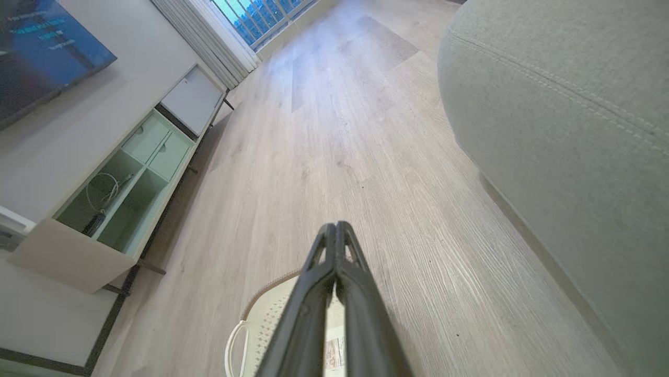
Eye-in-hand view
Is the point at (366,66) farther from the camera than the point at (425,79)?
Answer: Yes.
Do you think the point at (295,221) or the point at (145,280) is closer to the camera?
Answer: The point at (295,221).
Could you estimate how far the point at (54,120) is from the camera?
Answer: Roughly 1.43 m from the viewpoint.
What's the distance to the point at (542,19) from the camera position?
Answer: 0.25 m or so.
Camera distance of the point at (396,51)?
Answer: Around 1.33 m.
